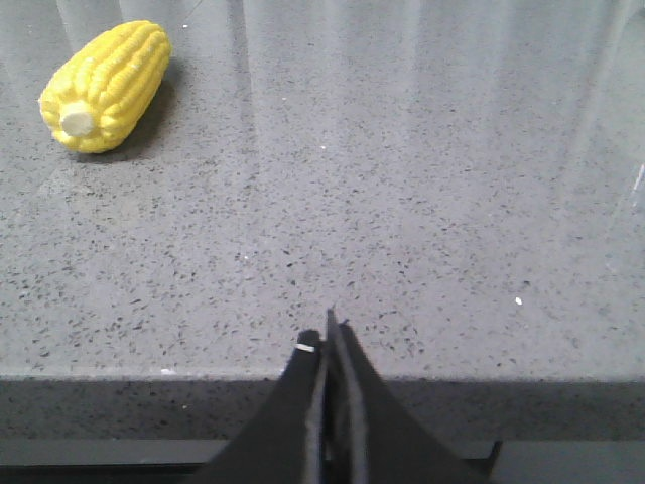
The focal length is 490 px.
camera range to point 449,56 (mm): 432
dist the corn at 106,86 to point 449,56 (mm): 290
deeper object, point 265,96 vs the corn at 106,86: point 265,96
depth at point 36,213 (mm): 244
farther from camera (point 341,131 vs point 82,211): point 341,131
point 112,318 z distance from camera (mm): 189
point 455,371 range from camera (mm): 169
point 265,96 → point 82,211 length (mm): 167
